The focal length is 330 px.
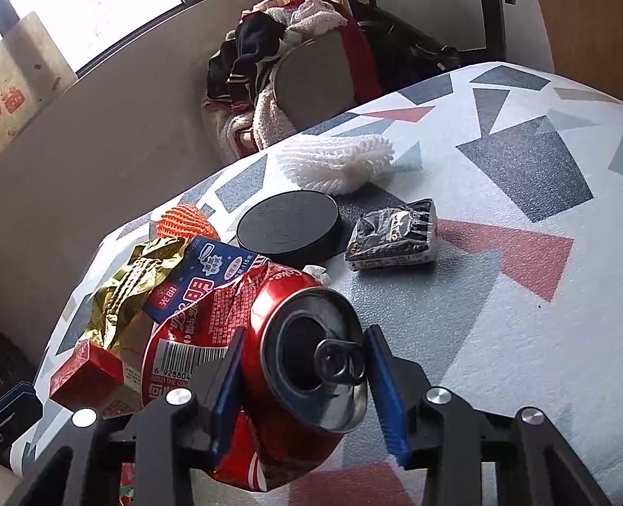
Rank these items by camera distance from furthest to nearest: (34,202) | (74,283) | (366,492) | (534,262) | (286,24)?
1. (74,283)
2. (34,202)
3. (286,24)
4. (534,262)
5. (366,492)

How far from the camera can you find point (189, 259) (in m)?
0.252

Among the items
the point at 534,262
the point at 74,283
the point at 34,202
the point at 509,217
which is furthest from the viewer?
the point at 74,283

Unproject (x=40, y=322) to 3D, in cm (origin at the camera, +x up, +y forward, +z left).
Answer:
(-30.8, 105.6, 120.8)

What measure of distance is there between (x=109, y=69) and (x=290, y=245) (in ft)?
4.042

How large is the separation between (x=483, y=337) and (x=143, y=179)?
131.7 cm

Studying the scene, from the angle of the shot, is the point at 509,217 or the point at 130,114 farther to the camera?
the point at 130,114

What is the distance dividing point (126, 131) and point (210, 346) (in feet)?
4.139

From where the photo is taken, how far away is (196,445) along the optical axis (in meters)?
0.061

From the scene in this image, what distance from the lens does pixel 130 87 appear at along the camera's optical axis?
100.2 cm

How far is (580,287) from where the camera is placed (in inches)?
5.54

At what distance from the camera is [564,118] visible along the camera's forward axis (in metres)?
0.245

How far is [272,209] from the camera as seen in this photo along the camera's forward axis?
0.301m

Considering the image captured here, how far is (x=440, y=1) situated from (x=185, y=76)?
106.5 centimetres

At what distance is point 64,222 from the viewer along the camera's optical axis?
1.032 meters

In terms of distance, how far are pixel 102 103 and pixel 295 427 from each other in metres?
1.342

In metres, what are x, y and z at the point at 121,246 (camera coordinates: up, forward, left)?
(0.013, 0.582, 0.386)

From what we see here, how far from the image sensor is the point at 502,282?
174 millimetres

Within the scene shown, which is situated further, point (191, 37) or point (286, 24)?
point (191, 37)

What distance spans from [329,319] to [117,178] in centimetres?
130.8

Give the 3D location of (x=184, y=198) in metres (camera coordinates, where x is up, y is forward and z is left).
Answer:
(0.107, 0.596, 0.248)

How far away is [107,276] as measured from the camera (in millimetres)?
509

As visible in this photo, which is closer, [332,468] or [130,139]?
[332,468]
